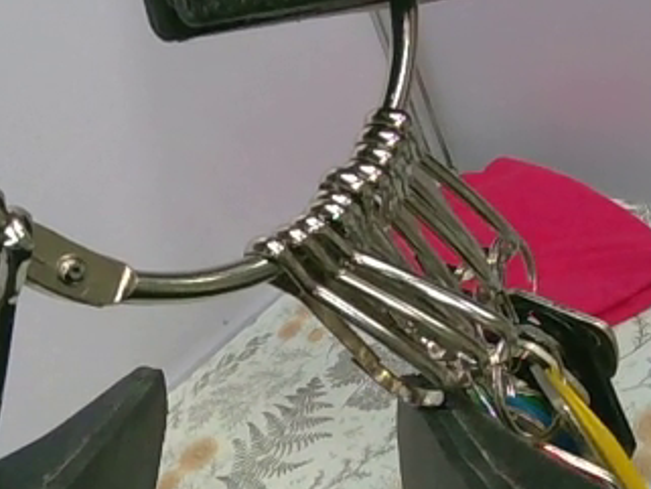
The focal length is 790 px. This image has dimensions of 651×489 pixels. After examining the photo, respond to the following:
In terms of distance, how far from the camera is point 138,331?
33.31 inches

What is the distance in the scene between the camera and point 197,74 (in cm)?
83.6

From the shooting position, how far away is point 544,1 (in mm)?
804

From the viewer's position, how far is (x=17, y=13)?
2.342 ft

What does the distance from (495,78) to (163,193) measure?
395 mm

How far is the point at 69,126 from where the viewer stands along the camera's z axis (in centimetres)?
76.1

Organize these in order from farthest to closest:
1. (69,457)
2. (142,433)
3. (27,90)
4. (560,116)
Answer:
(560,116), (27,90), (142,433), (69,457)

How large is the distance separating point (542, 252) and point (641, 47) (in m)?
0.210

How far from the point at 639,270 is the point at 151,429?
640mm

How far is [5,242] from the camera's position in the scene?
0.098m

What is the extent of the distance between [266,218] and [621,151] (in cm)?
39.3

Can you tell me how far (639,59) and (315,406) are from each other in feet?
1.471

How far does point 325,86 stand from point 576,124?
0.939ft

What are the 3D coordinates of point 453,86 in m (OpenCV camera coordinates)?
(0.152, -0.189, 0.966)

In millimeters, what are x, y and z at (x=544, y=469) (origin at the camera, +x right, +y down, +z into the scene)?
(26, 27, 95)

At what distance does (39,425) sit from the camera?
0.794m

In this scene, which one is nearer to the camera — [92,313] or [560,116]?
[92,313]

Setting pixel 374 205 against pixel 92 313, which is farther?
pixel 92 313

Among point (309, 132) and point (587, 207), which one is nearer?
point (587, 207)

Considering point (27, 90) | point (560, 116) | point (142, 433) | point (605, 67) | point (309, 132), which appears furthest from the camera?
point (309, 132)

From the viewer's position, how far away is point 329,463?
666 mm

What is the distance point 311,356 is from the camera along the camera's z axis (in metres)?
0.800

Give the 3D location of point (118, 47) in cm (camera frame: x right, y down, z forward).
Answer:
(-20.3, -19.2, 77.8)
